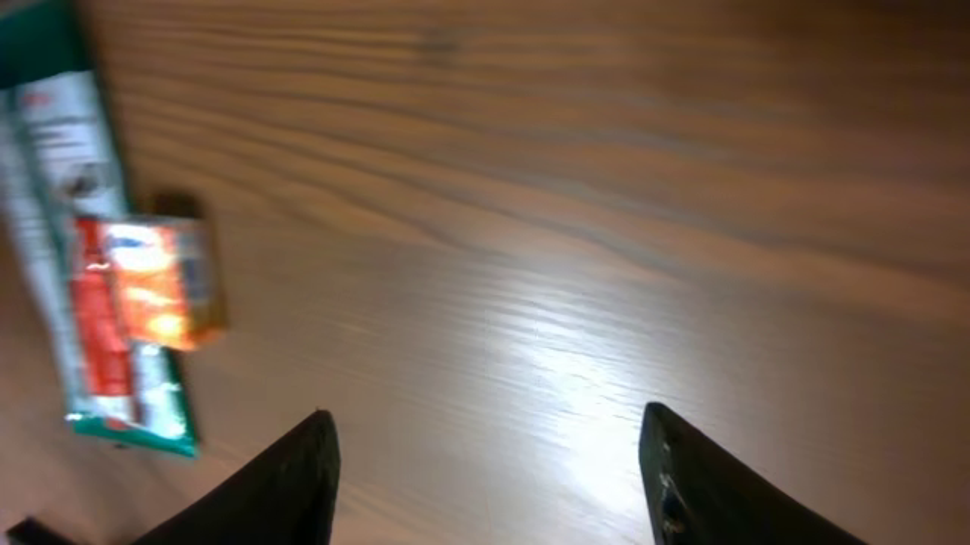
> How far ahead, along the approach direction, is the package located at (x=62, y=179) from the gripper fingers?
Approx. 23.3 cm
> How far left or right of the fingertips is the package located at (x=62, y=179)?
26.9 cm left
